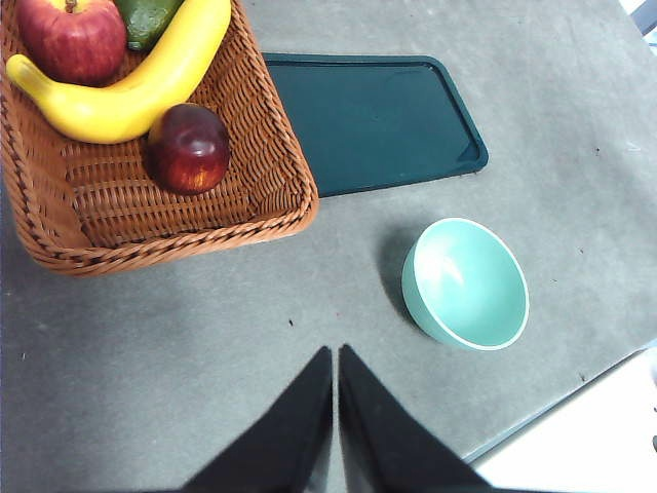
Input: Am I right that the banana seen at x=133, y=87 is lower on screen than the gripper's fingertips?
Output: No.
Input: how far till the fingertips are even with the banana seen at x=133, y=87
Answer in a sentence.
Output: The banana seen at x=133, y=87 lies ahead of the gripper tips, along the gripper axis, by 25.8 centimetres.
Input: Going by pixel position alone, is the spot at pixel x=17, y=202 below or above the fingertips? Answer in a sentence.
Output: The spot at pixel x=17, y=202 appears above the fingertips in the picture.
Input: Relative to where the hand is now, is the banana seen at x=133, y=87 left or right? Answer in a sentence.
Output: Horizontally, the banana seen at x=133, y=87 is offset from the gripper to the left.
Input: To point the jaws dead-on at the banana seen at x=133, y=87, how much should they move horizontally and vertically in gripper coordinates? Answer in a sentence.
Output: To center the banana seen at x=133, y=87 on the tool axis, the gripper moves 14.9 centimetres left and 6.0 centimetres up.
